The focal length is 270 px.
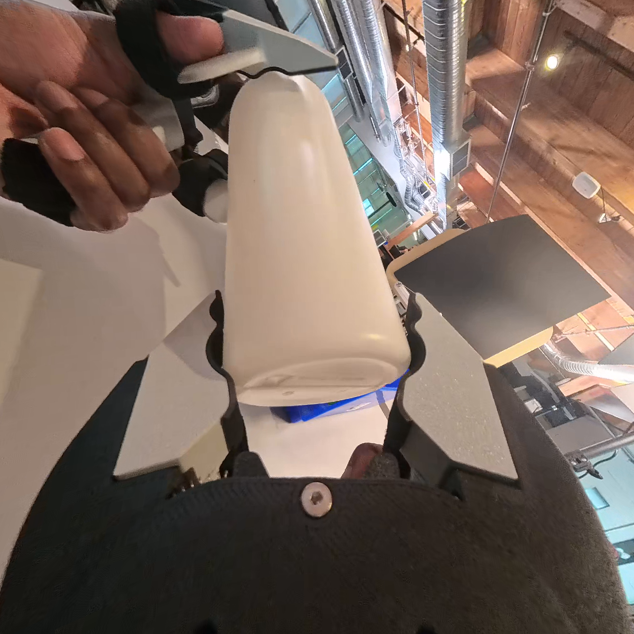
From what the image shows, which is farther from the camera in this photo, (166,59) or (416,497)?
(166,59)

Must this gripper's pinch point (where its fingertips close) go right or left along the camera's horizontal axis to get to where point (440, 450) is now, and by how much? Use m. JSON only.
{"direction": "right", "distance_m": 0.030}

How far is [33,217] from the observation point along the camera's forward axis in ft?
0.592

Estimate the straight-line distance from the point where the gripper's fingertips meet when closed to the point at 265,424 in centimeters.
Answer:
15.5

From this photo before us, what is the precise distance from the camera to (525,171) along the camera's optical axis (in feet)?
13.050

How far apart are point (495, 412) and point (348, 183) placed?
108mm

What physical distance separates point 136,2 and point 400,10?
229.30 inches

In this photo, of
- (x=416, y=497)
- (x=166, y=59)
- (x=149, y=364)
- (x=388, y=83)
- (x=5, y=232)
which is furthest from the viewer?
(x=388, y=83)

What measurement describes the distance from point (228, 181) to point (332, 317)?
9.2 cm

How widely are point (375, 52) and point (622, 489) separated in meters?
8.136

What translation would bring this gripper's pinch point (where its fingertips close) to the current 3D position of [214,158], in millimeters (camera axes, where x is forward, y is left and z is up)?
(47, 76, 104)

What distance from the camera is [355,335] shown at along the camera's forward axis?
0.274 ft

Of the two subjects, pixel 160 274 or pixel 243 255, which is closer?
pixel 243 255

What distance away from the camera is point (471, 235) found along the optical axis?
67.5 centimetres

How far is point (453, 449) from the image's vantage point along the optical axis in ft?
0.208

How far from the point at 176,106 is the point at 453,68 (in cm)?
390.5

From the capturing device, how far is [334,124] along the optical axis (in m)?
0.149

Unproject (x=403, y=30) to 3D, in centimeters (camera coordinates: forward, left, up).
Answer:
(422.7, -137.2, 455.2)

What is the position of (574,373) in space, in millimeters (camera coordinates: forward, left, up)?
(4912, -4747, -1040)

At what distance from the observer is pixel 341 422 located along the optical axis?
1.198 feet

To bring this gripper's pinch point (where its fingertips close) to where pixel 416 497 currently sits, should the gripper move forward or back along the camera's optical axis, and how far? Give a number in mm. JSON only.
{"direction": "back", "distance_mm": 102}

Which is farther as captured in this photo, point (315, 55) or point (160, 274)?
point (160, 274)

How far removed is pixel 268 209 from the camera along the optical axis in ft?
0.346

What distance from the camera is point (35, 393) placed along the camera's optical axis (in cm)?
13.1

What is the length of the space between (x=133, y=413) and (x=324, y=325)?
57 mm

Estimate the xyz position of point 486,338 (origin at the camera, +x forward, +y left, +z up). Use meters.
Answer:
(0.582, -0.371, -0.048)

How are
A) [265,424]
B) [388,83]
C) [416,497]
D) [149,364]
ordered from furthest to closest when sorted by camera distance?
[388,83]
[265,424]
[149,364]
[416,497]
